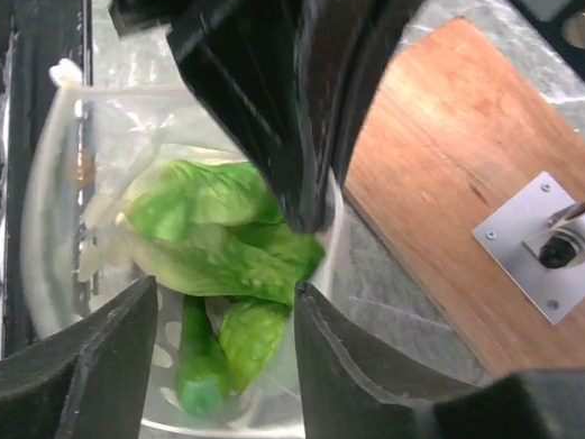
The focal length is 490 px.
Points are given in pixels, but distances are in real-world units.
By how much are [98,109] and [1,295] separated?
179 millimetres

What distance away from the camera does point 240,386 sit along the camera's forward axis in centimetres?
25.9

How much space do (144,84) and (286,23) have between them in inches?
13.26

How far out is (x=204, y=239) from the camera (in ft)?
0.888

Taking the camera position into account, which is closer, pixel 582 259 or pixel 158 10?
pixel 158 10

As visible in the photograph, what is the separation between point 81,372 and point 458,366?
0.384 m

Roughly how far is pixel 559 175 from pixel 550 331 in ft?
0.474

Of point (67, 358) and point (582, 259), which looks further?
point (582, 259)

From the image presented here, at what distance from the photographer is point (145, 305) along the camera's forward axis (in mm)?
128

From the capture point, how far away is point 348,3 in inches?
4.52

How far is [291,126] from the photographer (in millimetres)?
159

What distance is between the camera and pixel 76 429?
75 mm

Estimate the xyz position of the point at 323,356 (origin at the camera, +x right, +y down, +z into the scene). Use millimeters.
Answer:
(6, 26, 92)

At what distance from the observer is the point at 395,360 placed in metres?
0.088

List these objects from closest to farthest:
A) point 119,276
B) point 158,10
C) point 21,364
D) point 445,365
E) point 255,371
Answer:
point 21,364 → point 158,10 → point 255,371 → point 119,276 → point 445,365

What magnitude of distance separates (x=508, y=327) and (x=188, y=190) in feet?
0.966

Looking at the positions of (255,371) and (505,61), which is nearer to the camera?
(255,371)

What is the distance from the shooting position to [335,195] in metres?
0.173

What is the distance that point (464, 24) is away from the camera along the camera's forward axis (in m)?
0.507

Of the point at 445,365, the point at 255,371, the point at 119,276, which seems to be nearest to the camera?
the point at 255,371

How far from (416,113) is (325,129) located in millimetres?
337

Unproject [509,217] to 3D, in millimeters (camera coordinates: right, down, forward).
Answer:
(186, -2, 444)

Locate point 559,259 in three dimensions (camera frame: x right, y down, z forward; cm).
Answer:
(20.2, 3.1, 39.2)
